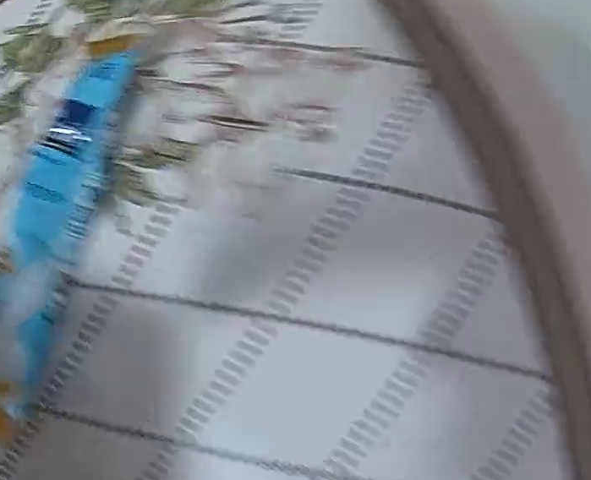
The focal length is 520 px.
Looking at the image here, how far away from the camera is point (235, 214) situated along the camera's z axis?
21.5 centimetres

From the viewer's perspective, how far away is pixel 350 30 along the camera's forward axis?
227 millimetres

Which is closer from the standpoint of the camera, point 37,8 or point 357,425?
point 357,425

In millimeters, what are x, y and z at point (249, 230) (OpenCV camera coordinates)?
(-19, -4, 214)

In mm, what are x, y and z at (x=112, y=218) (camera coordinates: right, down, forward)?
(-77, -11, 214)

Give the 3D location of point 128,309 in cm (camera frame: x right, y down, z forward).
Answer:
(-7.0, 2.9, 20.9)

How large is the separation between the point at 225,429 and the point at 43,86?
18.1 centimetres

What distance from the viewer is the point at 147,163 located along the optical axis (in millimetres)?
218

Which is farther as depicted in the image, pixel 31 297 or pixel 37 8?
pixel 37 8

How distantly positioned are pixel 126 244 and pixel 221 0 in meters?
0.125

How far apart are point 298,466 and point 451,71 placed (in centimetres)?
18.5

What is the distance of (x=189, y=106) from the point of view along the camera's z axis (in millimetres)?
221

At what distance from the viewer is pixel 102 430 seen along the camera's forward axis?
7.97 inches

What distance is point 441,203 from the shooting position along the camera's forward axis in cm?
21.6

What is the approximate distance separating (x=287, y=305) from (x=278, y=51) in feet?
0.368

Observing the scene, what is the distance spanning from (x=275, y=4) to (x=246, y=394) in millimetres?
176

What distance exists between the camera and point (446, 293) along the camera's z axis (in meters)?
0.211

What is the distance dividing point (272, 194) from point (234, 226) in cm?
2.1

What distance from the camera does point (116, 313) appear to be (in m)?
0.209

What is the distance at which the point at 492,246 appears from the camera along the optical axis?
0.702ft

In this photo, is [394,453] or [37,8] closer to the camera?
[394,453]
